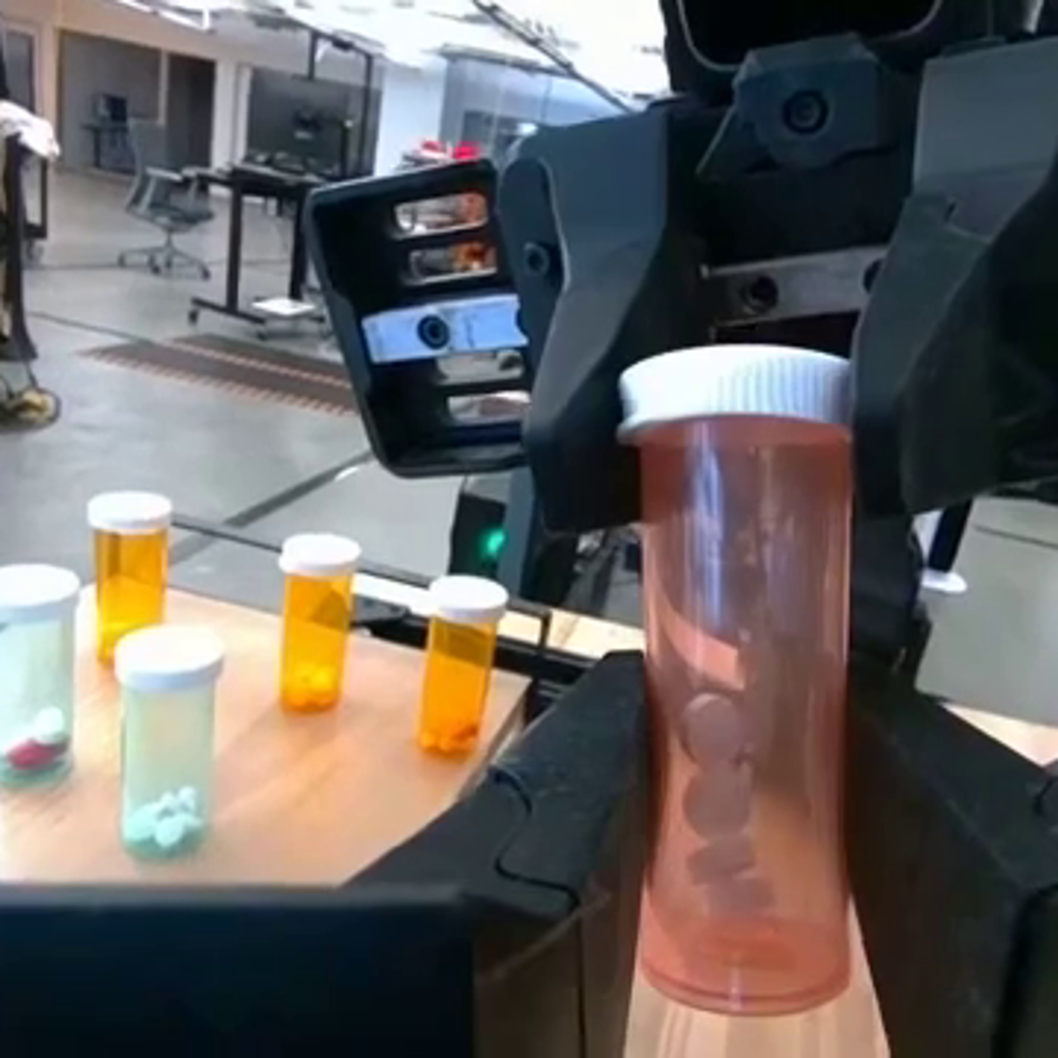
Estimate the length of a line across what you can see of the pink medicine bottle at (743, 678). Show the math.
True size: about 2.0 cm
Endpoints: (648, 682), (845, 675)
Size in pixels = sqrt((845 - 648)^2 + (682 - 675)^2) = 197 px
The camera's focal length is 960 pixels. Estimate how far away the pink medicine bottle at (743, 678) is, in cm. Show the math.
Depth = focal length * true size / size in pixels = 960 * 2.0 / 197 = 9.7 cm
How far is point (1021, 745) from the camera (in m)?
0.676
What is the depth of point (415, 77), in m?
5.050
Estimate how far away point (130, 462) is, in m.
3.324
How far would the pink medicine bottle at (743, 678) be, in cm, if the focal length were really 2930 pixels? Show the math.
Depth = focal length * true size / size in pixels = 2930 * 2.0 / 197 = 29.7 cm
